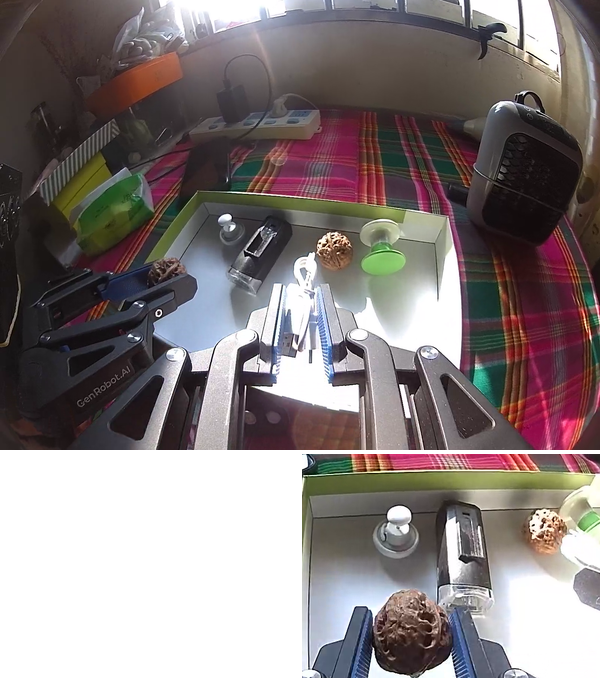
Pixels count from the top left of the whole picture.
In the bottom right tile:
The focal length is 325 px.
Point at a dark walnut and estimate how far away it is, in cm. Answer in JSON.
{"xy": [412, 637], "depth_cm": 9.8}
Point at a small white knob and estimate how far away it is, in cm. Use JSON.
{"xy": [396, 531], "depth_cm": 17.3}
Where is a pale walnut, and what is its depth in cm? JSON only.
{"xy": [546, 531], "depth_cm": 18.5}
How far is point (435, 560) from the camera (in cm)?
18.6
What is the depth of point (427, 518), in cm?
20.6
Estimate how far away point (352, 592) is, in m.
0.168
